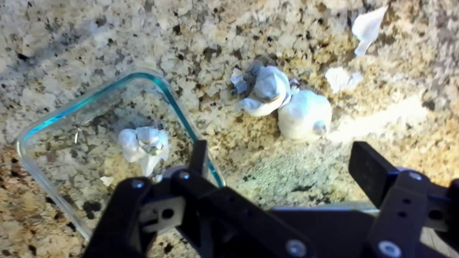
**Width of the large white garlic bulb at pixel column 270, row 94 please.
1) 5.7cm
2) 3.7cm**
2) 3.7cm

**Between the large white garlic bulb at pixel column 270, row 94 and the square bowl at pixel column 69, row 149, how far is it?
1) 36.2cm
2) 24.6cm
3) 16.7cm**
2) 24.6cm

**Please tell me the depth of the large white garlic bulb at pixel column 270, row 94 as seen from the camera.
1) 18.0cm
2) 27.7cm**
2) 27.7cm

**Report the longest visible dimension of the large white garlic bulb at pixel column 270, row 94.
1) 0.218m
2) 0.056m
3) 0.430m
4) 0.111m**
2) 0.056m

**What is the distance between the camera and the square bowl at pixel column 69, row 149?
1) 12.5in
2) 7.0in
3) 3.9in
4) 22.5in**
1) 12.5in

